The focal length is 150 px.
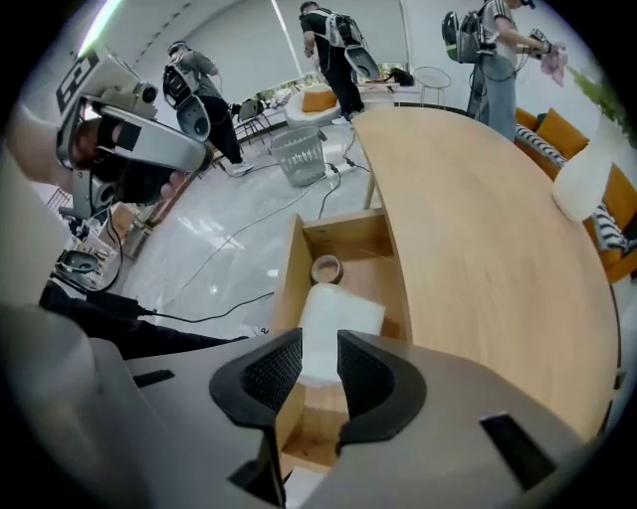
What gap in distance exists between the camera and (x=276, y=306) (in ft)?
0.576

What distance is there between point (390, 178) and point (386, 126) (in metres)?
0.241

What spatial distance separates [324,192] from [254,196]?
609 mm

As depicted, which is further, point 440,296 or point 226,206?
point 226,206

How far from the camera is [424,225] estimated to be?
0.444 ft

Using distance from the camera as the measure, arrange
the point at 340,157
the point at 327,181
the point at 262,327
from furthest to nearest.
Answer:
the point at 340,157 > the point at 327,181 > the point at 262,327

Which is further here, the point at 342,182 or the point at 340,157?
the point at 340,157

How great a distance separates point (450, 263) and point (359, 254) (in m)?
0.155

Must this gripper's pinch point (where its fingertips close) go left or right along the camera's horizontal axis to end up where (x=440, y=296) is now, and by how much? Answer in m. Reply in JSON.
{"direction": "right", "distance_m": 0.106}

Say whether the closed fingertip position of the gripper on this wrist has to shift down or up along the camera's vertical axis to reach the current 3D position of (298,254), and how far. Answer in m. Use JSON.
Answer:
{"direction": "up", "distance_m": 0.058}

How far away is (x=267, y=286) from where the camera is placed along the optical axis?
0.688 metres

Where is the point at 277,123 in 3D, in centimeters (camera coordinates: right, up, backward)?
(-73.3, 233.2, -205.8)

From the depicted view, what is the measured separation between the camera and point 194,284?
81.7 centimetres

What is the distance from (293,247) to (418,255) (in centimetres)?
15.9

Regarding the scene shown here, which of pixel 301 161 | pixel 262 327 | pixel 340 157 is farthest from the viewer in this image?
pixel 340 157

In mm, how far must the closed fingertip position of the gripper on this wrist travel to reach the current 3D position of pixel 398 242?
111

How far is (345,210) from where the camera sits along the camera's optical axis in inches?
30.96

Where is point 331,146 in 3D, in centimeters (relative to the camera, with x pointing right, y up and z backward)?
(12.1, 105.6, -124.0)

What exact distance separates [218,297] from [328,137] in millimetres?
1786

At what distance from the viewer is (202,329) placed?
0.653 m

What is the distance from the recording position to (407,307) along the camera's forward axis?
0.108 m

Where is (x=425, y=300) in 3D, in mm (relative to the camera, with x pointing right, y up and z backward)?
(86, -35, -104)

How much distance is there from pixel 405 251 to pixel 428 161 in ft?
0.596

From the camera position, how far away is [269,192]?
1.079 metres

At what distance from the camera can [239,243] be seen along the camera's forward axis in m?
0.885

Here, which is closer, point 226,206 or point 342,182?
point 342,182

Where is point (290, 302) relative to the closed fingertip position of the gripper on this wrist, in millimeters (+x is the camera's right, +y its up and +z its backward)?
(-31, -6, -82)
